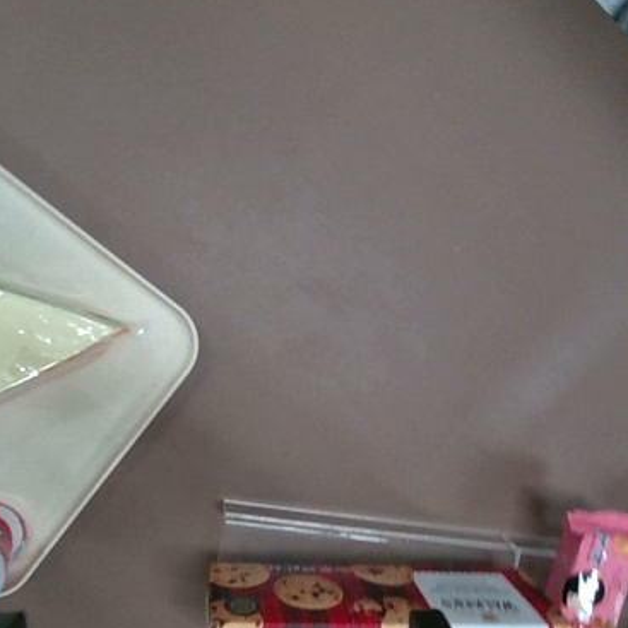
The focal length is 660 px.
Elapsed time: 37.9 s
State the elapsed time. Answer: The elapsed time is 37.9 s.
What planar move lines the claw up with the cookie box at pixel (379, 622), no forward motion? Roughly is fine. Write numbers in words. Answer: right by eight centimetres; down by thirteen centimetres
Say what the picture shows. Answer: A pale tray holding a wrapped wedge-shaped item sits at the left, with a red box with cookies printed on it, a clear plastic piece and a small pink package along the bottom.
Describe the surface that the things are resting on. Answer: They are resting on a plain, smooth, brownish-grey surface.
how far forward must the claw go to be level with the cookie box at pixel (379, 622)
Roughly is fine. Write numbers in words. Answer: twenty-five centimetres
